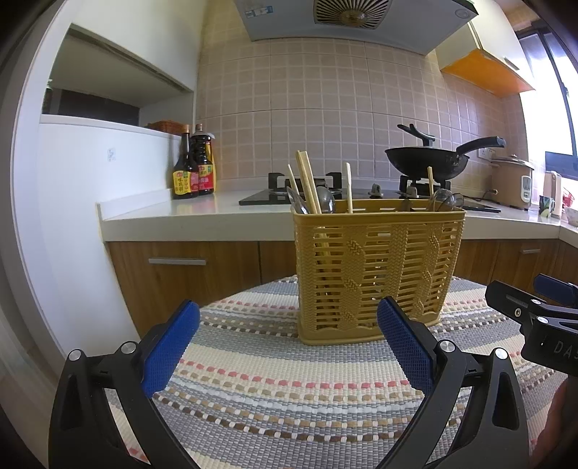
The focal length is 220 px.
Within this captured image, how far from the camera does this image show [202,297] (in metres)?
0.437

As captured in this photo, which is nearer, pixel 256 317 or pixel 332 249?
pixel 332 249

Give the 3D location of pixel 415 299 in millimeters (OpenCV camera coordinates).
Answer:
(136, 65, 205)

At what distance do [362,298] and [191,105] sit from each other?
1.045 meters

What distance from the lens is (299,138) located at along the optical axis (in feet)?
2.867

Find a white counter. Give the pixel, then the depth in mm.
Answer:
(187,215), 374 mm

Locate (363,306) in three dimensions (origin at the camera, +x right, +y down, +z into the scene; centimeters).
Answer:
(7.5, 6.7, 20.7)

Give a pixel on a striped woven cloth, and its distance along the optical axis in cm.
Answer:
(289, 371), 19.0 cm

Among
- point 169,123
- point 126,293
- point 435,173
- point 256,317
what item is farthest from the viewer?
point 169,123

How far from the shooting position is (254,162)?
912 mm

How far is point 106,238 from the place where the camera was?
401 millimetres

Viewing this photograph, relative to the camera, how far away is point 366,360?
0.635 feet

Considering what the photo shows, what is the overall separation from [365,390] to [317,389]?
43 mm

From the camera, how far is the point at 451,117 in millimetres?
772

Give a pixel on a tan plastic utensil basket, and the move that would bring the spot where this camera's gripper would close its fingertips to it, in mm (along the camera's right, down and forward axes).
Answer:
[375,267], offset (79, -9, 61)

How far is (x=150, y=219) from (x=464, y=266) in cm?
69.1

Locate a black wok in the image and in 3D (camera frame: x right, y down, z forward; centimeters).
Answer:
(426, 162), at (40.6, -22.8, 53.4)

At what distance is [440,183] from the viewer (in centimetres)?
55.9

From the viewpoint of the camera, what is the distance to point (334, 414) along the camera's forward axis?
0.455 ft

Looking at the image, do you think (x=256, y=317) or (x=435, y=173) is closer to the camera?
(x=256, y=317)

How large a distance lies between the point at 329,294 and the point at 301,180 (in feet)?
0.383
